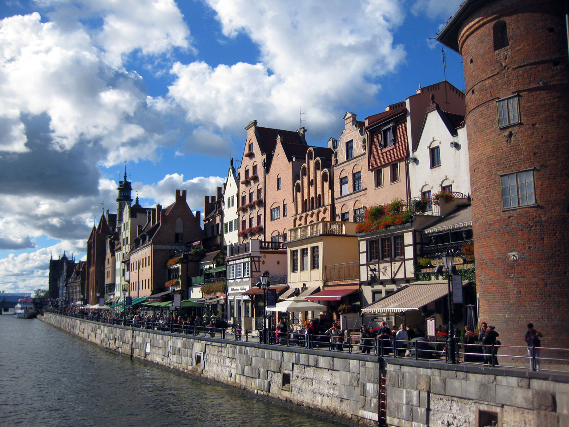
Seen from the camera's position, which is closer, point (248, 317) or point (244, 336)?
point (244, 336)

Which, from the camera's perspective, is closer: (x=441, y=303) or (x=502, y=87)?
(x=502, y=87)

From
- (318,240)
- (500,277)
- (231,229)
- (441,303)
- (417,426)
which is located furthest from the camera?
(231,229)

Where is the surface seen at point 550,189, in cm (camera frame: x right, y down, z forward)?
(911, -81, 1791)

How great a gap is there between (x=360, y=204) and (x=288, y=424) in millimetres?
18210

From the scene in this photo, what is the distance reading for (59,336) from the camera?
228 ft

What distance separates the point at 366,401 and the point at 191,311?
40.4m

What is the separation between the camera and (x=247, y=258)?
43250 millimetres

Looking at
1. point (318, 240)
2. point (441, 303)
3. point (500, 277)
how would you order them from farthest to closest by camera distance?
1. point (318, 240)
2. point (441, 303)
3. point (500, 277)

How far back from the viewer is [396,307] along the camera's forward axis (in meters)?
22.1

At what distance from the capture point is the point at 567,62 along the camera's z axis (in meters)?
18.4

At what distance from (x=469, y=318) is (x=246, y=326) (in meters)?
17.2

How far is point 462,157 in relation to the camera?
26.8m

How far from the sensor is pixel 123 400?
2538 cm

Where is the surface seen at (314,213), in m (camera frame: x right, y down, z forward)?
(2.31, 0.02, 39.72)

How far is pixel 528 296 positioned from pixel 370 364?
19.1ft

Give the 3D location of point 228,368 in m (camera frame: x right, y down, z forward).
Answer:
(-2.90, 8.08, 27.25)

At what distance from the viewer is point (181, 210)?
72375 millimetres

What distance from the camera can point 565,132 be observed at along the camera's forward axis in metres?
18.1

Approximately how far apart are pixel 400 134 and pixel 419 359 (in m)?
18.0

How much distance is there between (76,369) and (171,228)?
1375 inches

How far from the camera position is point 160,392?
88.4 feet

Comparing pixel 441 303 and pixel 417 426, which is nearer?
pixel 417 426
